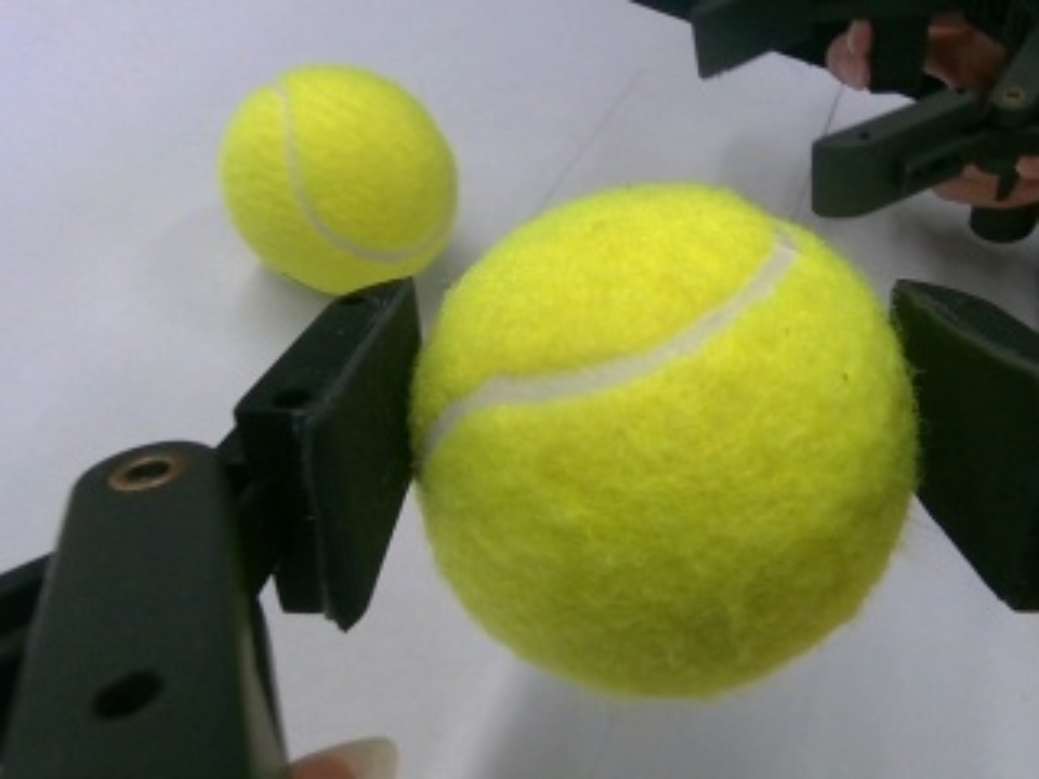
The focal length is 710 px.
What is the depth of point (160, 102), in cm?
27.2
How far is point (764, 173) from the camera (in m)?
0.32
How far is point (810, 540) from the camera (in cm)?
7.6
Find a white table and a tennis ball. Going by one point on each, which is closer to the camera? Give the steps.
White table: at (66, 326), depth ≈ 20.6 cm
Tennis ball: at (667, 439), depth ≈ 7.2 cm
Compare the depths: 7.2 < 20.6
Answer: tennis ball
